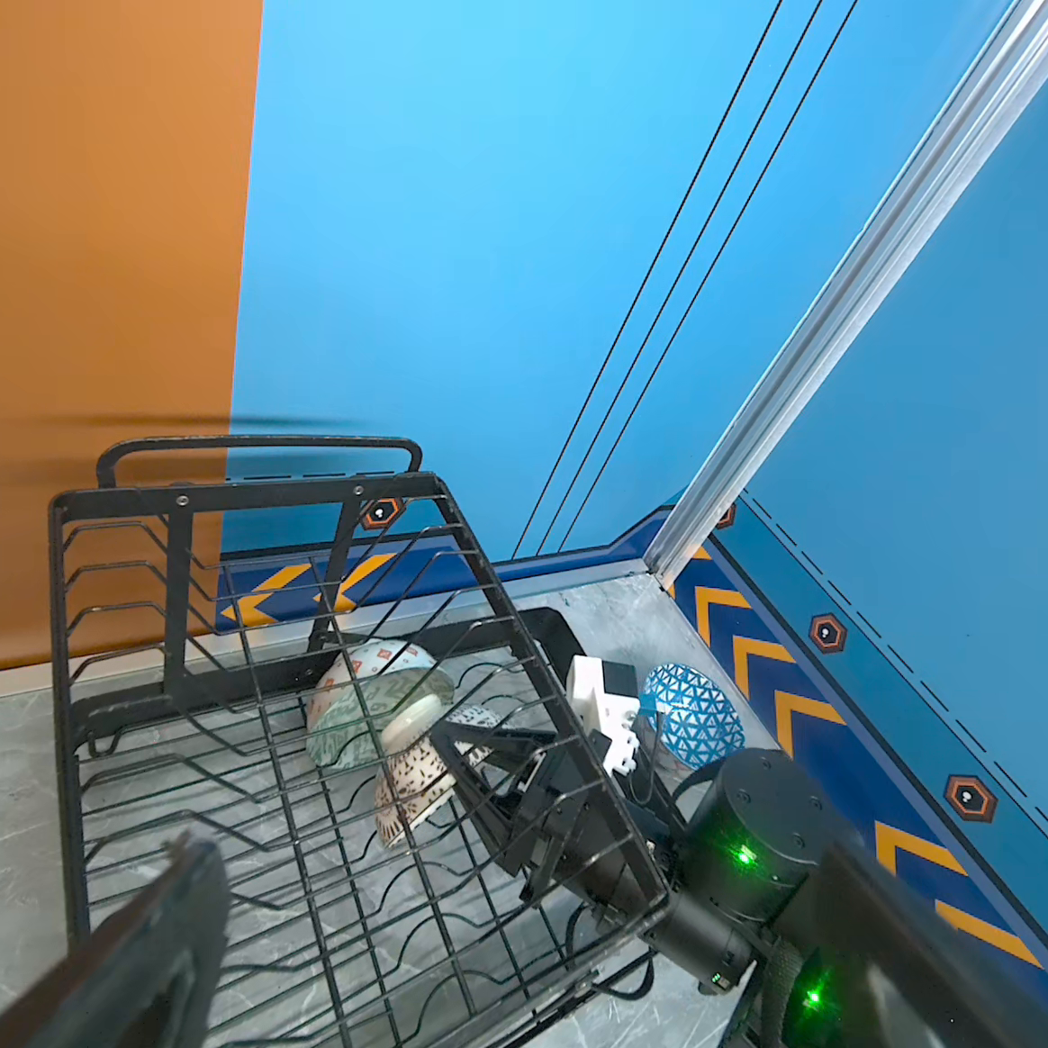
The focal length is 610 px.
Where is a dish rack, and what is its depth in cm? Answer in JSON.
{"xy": [400, 958], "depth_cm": 41.6}
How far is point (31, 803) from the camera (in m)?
0.406
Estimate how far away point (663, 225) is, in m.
0.493
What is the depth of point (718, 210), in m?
0.509
